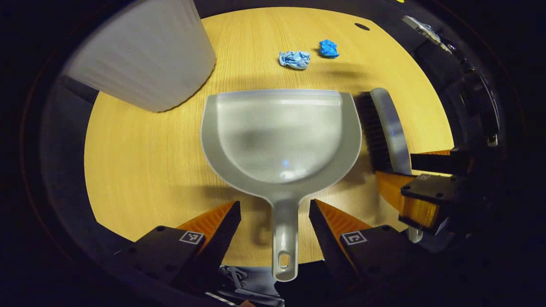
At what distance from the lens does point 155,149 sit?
0.171 meters

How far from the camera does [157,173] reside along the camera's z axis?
0.170 meters

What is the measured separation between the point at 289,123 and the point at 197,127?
0.372ft

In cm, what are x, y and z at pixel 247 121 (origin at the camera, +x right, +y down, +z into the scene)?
(-3.0, -4.2, 17.2)

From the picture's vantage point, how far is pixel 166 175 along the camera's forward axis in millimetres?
169

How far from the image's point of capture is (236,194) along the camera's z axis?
169 mm

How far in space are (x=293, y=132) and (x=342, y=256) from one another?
0.146 metres

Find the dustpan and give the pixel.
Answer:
[278,135]

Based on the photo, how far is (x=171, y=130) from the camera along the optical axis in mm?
172

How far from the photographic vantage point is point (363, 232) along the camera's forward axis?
6.9cm

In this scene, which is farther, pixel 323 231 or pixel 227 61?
pixel 227 61

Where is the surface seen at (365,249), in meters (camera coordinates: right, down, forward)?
(0.048, 0.057, 0.053)

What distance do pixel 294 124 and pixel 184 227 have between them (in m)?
0.157

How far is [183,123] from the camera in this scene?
172 millimetres

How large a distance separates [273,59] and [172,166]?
21.5 cm

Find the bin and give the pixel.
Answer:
(150,60)

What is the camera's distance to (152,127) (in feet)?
0.567

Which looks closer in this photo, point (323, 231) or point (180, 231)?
point (180, 231)

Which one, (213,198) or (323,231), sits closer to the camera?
(323,231)
